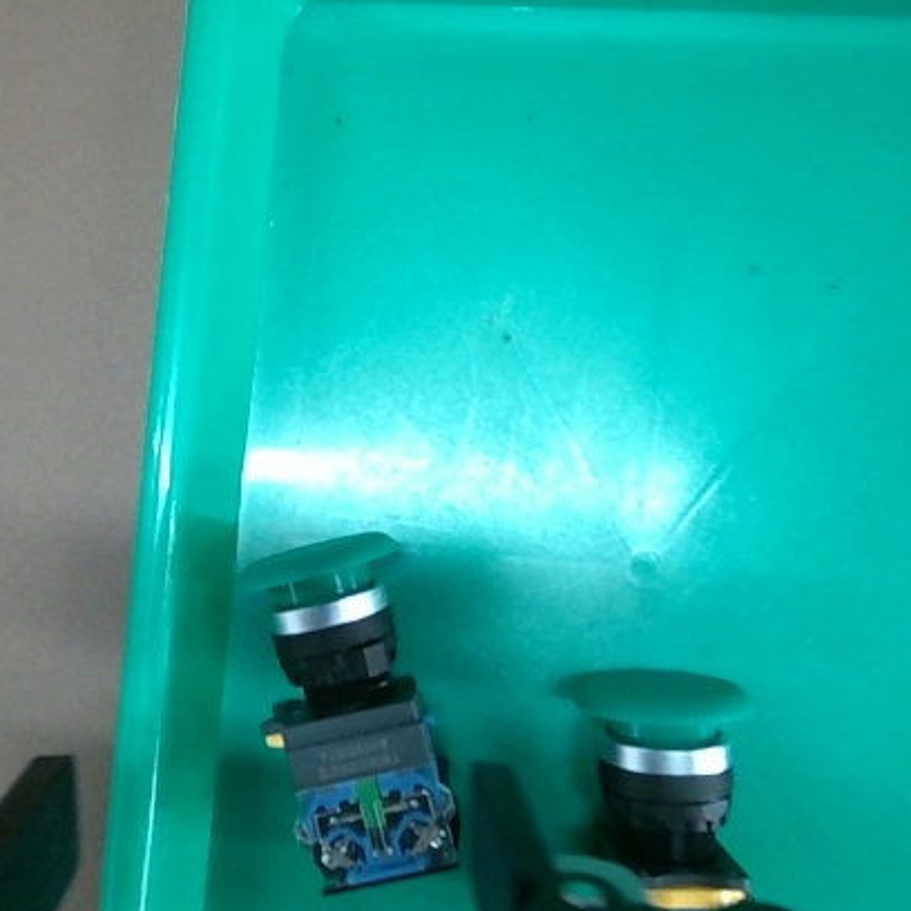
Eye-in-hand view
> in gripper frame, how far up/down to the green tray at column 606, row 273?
Shift 10.7 cm up.
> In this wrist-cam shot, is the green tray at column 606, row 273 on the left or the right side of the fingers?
Hmm, right.
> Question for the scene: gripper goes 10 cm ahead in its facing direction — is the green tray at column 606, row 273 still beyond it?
No
